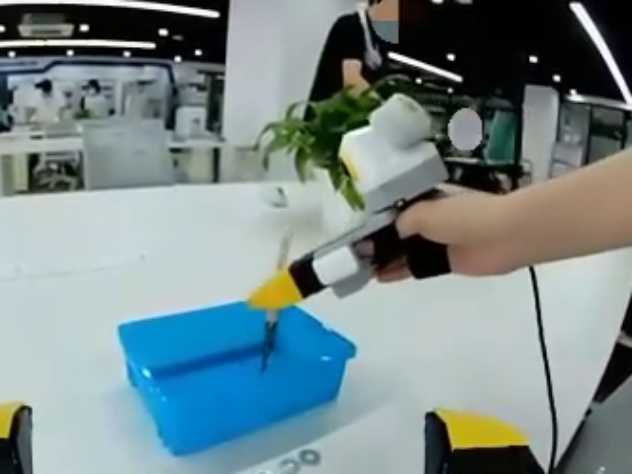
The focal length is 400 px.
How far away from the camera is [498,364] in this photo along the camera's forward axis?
1.330ft

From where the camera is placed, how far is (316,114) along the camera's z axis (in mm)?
764

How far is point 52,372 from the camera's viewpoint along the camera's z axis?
0.29 m

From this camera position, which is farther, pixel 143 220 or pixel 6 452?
pixel 143 220

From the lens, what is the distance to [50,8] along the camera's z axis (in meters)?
3.65

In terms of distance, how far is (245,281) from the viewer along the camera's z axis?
56.1 cm

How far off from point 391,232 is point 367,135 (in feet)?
0.24

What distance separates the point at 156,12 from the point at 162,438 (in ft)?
17.66

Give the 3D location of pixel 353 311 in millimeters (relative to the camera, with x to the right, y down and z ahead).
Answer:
(50, 95, 507)

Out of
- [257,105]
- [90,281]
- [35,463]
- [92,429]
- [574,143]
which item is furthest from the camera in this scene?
[574,143]

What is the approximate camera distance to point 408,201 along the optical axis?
0.944ft

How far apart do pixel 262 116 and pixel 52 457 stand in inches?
126.71

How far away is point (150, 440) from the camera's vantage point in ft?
0.82

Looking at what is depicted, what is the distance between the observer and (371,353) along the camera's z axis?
0.42 metres

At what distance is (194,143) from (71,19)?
3.06m

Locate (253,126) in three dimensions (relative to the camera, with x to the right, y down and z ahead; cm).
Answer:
(-52.0, -95.2, 331.7)

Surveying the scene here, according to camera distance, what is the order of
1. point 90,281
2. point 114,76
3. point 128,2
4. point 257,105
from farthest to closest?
point 114,76 > point 128,2 > point 257,105 > point 90,281

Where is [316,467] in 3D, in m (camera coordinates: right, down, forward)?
(0.007, 0.165, 0.255)

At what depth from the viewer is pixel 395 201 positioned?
0.938 feet

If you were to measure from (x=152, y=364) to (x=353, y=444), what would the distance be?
0.18m

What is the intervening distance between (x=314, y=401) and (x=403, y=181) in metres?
0.19

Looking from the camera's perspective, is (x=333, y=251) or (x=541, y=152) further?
(x=541, y=152)

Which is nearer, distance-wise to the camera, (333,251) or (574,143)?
(333,251)
